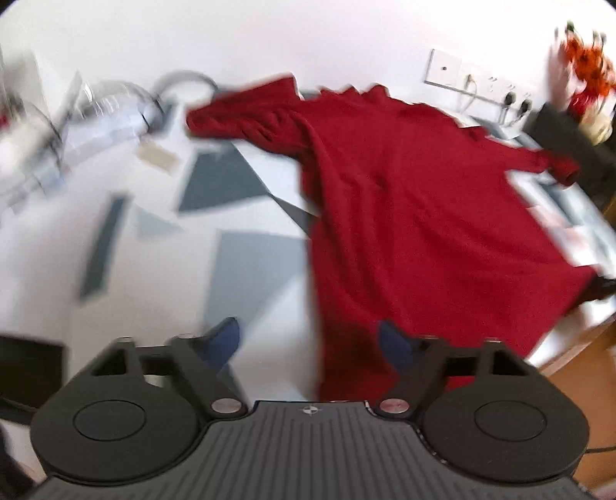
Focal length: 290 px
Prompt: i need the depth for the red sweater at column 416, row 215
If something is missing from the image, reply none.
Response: 303 millimeters

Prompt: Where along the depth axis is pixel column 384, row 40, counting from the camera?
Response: 470 millimeters

